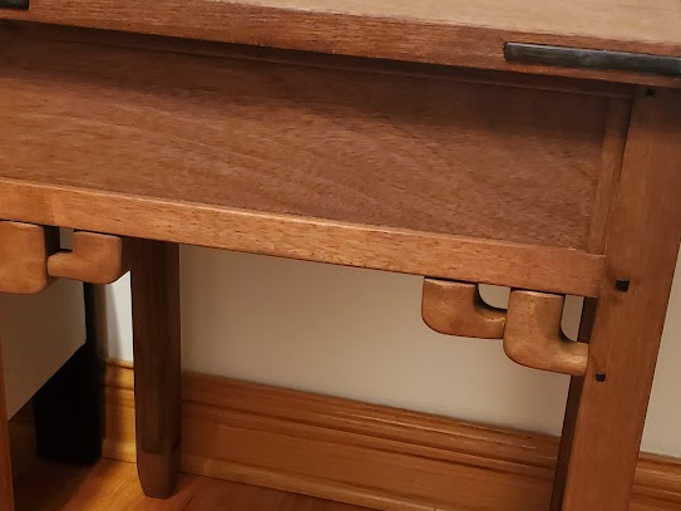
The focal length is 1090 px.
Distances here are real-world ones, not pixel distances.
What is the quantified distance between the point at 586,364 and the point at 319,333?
510 millimetres

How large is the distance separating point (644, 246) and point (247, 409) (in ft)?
2.10

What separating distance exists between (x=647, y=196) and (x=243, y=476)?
2.30ft

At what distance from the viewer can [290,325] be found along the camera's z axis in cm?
112

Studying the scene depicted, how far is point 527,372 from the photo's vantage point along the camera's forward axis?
1.09 m

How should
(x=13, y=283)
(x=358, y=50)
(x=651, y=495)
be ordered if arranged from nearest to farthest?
1. (x=358, y=50)
2. (x=13, y=283)
3. (x=651, y=495)

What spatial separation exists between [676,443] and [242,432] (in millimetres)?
452

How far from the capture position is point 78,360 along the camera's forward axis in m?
1.15

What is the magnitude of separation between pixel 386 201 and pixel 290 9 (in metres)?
0.12

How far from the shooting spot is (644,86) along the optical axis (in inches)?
22.3

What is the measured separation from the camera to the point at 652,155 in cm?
58

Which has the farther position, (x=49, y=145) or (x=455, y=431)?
(x=455, y=431)

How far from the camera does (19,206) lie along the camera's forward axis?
681 mm

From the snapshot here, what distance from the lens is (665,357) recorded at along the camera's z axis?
1.04 m

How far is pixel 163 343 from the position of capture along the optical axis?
1.09m

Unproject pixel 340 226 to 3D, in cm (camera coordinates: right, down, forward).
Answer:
(0, -2, 64)

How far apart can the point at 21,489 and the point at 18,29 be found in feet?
2.09

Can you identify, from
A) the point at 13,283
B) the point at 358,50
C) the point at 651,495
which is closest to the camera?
the point at 358,50

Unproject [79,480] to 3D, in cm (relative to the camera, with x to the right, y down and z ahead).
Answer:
(-28, 24, 116)

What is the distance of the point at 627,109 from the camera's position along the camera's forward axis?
58 cm

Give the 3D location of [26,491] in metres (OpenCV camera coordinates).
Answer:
(-0.33, 0.25, 1.14)

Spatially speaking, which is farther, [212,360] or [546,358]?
[212,360]

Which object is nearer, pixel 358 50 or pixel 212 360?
pixel 358 50
